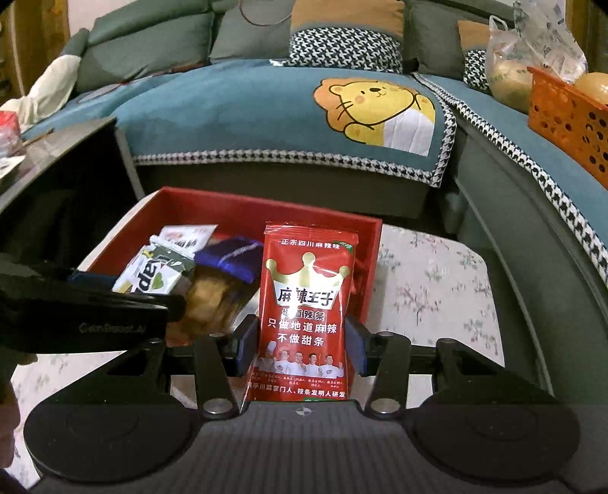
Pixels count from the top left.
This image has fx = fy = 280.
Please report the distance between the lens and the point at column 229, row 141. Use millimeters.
502 mm
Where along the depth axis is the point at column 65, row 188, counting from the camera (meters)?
0.397 m
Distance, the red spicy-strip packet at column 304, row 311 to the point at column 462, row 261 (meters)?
0.286 m
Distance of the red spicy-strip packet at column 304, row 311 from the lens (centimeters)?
14.2 cm
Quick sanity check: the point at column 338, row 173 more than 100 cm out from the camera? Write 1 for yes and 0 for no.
0
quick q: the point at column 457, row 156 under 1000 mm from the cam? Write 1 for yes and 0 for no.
1
